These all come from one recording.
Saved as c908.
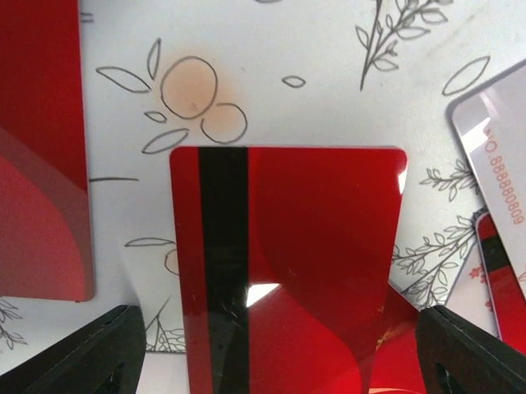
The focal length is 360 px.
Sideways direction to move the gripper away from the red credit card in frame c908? Left
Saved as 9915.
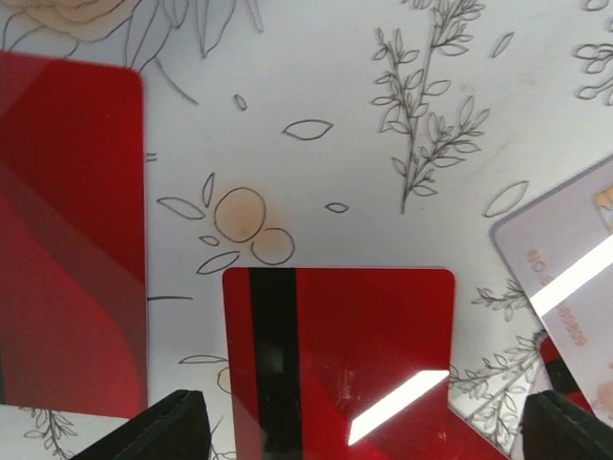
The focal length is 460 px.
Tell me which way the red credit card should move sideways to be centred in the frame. Right
